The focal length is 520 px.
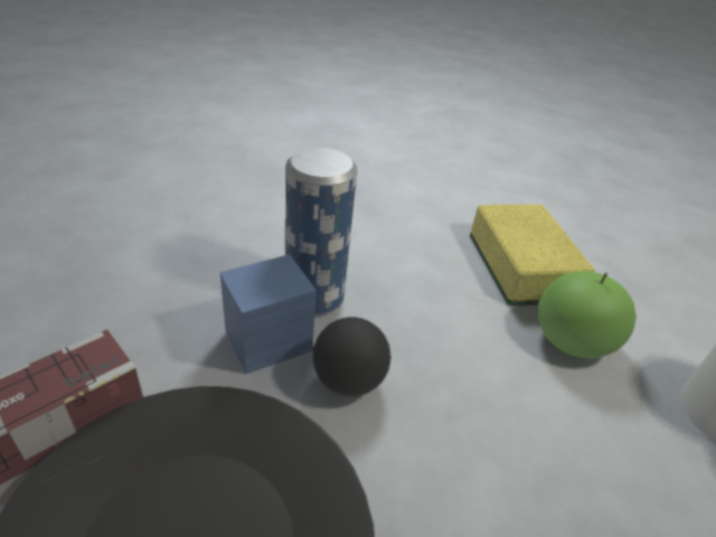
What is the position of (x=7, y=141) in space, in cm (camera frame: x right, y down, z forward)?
(-44.2, -16.0, 63.0)

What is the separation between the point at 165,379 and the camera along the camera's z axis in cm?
37.4

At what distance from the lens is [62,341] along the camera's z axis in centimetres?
39.1

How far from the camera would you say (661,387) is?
418 millimetres

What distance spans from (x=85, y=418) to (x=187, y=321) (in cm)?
11.7

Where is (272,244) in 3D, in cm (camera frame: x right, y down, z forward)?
(-8.7, -2.4, 51.5)

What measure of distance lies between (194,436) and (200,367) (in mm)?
66

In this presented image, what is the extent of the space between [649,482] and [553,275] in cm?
17.4

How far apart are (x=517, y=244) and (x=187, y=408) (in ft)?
1.047

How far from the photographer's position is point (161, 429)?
0.330 m

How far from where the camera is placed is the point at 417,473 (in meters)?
0.337

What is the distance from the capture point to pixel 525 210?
532 millimetres

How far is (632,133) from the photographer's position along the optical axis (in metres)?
0.824

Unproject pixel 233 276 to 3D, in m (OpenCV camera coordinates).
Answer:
(-0.092, 0.006, 0.373)

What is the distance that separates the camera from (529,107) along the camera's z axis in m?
0.875

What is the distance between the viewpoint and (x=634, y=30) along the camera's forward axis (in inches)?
54.23

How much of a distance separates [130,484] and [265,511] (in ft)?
0.276
